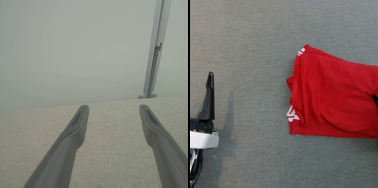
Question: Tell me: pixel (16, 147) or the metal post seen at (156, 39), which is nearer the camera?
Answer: pixel (16, 147)

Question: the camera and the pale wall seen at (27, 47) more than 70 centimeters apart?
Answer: nope

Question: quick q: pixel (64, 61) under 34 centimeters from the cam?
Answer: nope

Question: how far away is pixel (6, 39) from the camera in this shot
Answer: roughly 53.1 centimeters

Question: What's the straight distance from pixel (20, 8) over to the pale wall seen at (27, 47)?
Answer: roughly 13.0 centimeters

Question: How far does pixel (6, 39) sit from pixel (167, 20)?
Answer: roughly 67.4 centimeters

